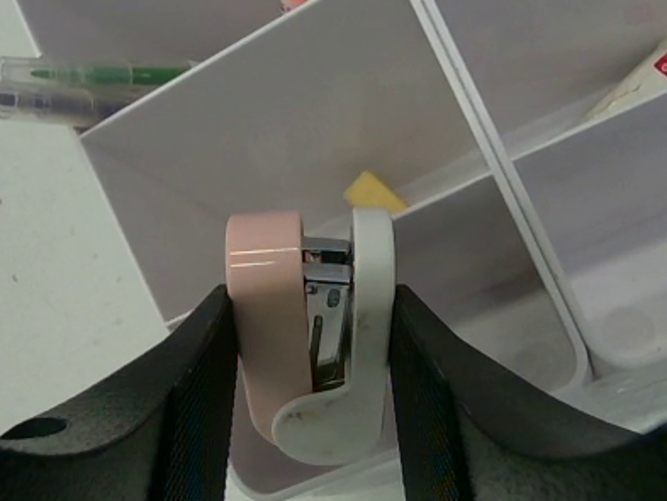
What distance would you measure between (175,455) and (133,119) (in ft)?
0.37

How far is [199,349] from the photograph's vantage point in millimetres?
107

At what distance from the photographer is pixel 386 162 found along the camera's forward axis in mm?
225

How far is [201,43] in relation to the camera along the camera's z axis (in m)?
0.20

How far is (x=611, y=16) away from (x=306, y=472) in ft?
0.51

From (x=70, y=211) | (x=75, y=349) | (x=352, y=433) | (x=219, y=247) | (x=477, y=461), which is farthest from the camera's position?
(x=70, y=211)

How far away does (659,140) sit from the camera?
0.16m

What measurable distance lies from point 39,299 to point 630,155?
26.7 centimetres

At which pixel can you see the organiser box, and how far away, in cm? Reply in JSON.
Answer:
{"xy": [274, 116], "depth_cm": 18.8}

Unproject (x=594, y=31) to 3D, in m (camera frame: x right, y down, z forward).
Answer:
(0.078, -0.066, 0.197)

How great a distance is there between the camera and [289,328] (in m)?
0.14

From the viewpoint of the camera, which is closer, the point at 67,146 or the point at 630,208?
the point at 630,208

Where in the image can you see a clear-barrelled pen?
(77, 82)

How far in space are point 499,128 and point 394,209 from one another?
5.0cm

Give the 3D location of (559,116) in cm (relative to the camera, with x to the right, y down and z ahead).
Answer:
(8.0, -4.8, 23.6)

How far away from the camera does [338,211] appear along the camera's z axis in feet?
0.81

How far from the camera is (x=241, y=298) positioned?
13.8cm

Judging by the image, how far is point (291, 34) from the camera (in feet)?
0.53

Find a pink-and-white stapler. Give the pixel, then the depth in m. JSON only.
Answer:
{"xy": [331, 422], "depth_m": 0.158}

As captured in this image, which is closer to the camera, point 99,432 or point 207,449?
point 99,432
